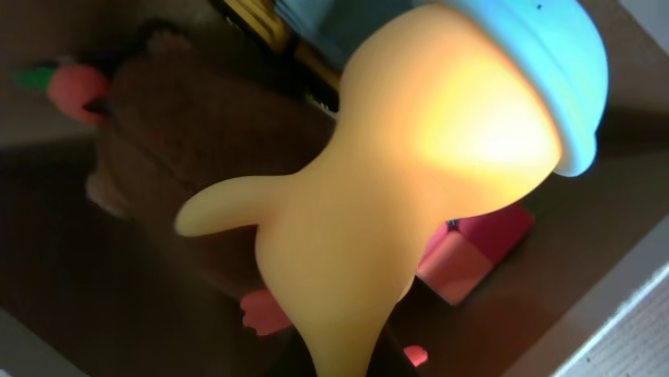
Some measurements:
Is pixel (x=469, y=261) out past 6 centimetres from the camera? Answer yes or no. yes
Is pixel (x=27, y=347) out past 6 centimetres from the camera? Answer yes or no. yes
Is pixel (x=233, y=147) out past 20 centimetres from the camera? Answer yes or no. no
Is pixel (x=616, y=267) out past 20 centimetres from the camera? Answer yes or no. no
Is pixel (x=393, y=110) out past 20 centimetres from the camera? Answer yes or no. no
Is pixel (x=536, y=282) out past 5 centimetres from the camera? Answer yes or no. yes
